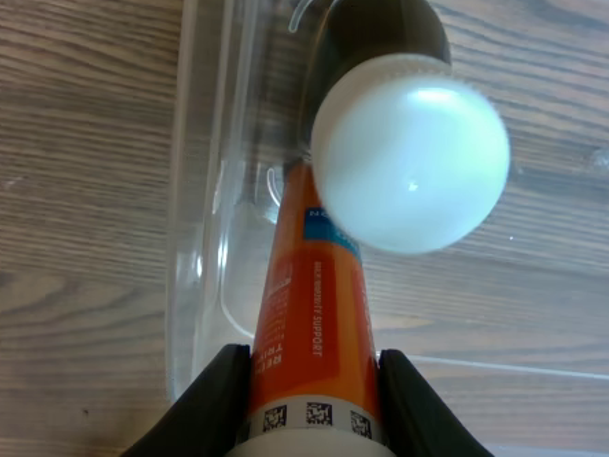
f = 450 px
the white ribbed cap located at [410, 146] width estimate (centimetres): 3.0
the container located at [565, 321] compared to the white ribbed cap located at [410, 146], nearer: white ribbed cap
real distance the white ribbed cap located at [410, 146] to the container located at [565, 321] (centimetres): 22.3
